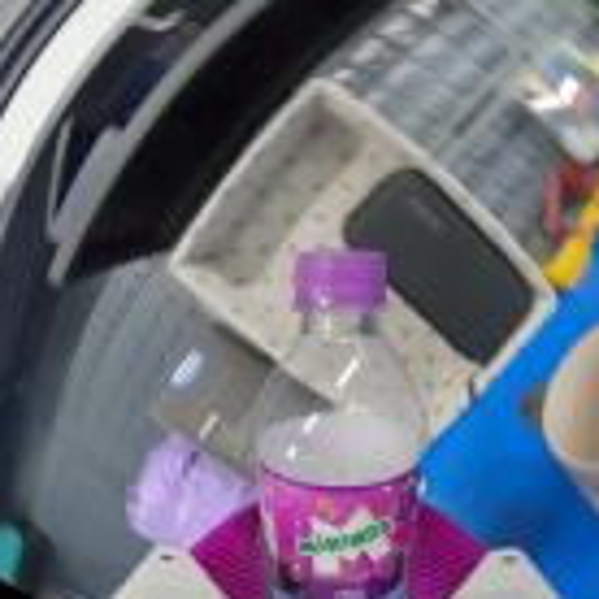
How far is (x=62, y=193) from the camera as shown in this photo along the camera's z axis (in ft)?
1.306

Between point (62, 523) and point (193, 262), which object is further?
point (62, 523)

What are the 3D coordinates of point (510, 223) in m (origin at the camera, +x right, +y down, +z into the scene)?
(0.266, -0.106, 0.430)

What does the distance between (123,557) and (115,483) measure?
1.012 ft

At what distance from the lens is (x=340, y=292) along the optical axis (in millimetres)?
103

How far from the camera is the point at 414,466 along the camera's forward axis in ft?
0.332

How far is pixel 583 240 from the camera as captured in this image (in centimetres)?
32.5

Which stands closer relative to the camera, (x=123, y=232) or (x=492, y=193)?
(x=492, y=193)

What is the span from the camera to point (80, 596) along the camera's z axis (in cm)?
62.0

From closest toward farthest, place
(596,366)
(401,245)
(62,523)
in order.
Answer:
(596,366)
(401,245)
(62,523)

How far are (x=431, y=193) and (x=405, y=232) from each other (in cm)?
4.7

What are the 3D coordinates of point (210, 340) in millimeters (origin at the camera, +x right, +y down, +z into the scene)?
(-107, 47, 443)

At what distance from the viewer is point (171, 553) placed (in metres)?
0.090

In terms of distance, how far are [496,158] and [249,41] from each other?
1.080 ft

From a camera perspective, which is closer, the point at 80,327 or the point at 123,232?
the point at 123,232

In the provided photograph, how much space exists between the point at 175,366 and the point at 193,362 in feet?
0.868

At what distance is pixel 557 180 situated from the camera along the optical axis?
1.246 feet

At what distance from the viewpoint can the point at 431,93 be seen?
408 millimetres

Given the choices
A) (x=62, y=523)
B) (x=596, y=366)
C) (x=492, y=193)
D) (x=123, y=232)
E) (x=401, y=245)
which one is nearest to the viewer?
(x=596, y=366)

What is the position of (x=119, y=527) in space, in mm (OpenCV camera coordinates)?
(-495, 574, 781)

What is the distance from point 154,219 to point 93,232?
185 millimetres

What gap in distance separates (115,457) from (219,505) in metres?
0.433

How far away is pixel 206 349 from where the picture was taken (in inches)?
17.31
